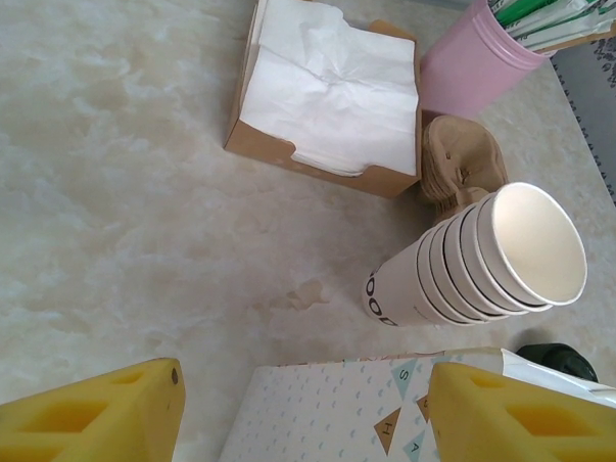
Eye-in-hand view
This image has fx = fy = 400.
- Pick the farther one: pixel (452, 311) or pixel (292, 200).
- pixel (292, 200)
- Who's farther from the camera here, pixel (353, 331) or pixel (541, 104)?
- pixel (541, 104)
- Which is the more distant of pixel (183, 182) and pixel (57, 335)?
- pixel (183, 182)
